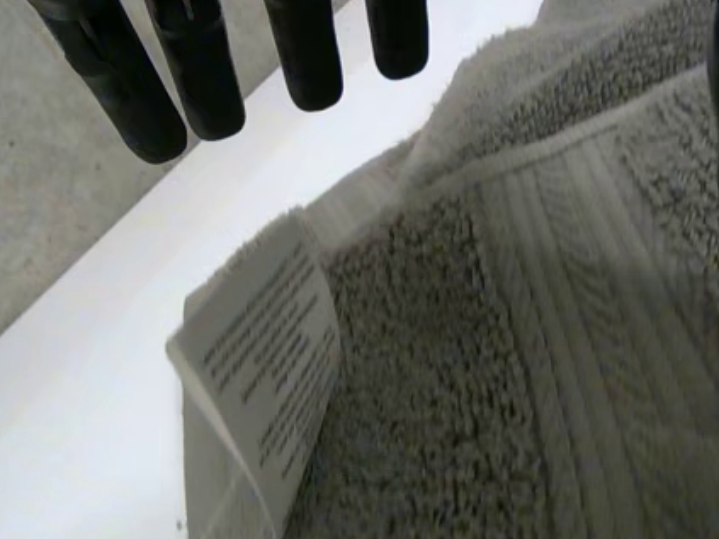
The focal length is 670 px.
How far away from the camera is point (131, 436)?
10.73 inches

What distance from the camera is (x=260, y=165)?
419 mm

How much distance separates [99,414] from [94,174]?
0.267 m

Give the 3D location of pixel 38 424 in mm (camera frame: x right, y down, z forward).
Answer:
(-154, 75, 330)

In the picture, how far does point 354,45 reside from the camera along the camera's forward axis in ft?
1.652

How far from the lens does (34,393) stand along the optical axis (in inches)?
14.28

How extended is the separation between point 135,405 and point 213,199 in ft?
0.562

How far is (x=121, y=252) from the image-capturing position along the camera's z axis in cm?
45.7

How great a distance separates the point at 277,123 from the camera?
0.467 meters

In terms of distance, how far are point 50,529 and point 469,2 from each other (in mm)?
373

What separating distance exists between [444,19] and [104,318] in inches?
10.93

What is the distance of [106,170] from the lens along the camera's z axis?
0.519 m

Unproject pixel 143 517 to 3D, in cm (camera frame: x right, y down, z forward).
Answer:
(-7.5, 8.6, 23.5)

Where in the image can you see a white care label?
(269,364)

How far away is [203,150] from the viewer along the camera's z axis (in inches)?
20.78
